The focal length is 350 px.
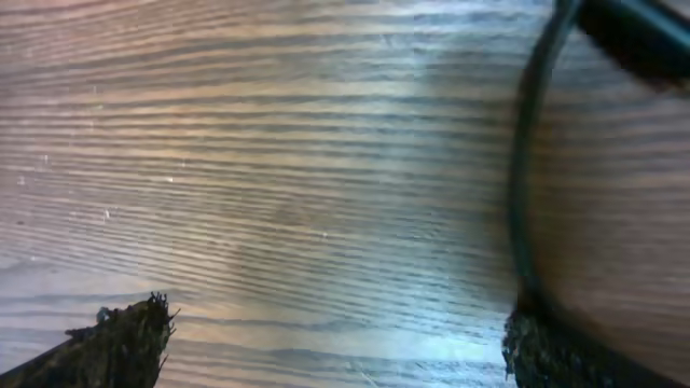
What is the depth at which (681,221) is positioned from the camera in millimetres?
78

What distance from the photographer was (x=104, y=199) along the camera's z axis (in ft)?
0.47

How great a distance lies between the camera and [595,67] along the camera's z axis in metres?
0.08

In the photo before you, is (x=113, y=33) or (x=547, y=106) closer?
(x=547, y=106)

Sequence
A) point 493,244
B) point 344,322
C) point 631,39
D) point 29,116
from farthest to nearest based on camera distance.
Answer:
point 29,116 → point 344,322 → point 493,244 → point 631,39

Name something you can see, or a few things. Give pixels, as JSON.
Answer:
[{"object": "blurred dark cord", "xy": [523, 162]}]

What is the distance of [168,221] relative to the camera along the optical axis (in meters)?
0.13

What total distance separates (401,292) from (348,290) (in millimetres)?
17

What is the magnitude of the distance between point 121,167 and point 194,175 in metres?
0.04

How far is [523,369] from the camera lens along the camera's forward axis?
8.9 centimetres

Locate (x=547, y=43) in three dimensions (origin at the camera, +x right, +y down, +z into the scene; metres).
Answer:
(0.046, -0.034, 0.079)

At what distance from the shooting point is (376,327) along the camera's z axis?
114mm

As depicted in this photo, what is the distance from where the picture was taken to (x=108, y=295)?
16.1 centimetres

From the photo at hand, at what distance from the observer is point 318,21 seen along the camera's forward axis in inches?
3.74

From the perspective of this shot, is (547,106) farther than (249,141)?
No

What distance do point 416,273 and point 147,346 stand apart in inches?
2.89

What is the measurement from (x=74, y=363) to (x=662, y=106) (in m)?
0.13

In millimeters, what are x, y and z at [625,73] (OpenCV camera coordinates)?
(62, -26, 75)
